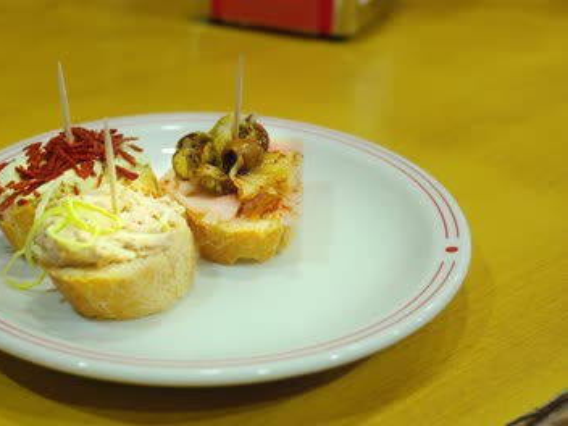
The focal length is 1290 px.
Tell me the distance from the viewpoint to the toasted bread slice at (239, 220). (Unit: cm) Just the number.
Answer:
56.7
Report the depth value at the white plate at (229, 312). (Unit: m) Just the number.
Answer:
0.527
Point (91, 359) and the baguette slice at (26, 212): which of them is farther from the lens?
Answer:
baguette slice at (26, 212)
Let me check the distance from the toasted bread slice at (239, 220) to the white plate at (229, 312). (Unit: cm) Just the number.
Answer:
5.5
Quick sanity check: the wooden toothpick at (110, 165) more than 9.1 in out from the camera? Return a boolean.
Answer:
true
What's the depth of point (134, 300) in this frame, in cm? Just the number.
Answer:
51.4
